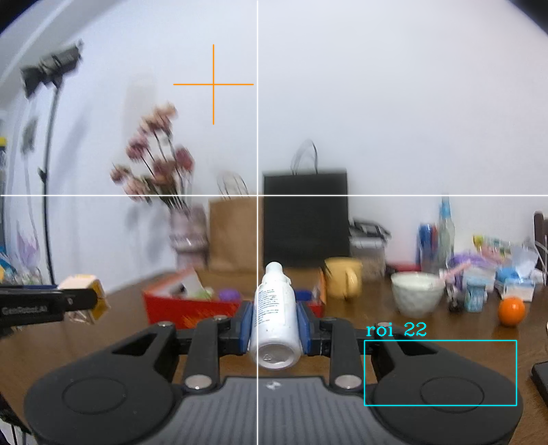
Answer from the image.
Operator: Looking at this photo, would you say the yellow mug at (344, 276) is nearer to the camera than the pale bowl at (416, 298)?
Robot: No.
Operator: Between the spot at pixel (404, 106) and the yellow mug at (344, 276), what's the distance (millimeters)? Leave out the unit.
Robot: 635
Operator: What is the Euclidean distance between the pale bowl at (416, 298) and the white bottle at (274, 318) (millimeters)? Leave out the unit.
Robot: 416
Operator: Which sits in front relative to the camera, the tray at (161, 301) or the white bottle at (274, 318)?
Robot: white bottle
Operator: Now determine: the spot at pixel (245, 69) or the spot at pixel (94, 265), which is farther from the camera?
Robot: spot at pixel (94, 265)
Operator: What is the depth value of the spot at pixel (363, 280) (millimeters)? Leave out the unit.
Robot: 726
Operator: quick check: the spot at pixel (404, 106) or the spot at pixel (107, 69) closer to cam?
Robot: spot at pixel (404, 106)
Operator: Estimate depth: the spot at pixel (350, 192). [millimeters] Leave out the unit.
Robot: 797
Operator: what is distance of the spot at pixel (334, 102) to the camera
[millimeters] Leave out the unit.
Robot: 757
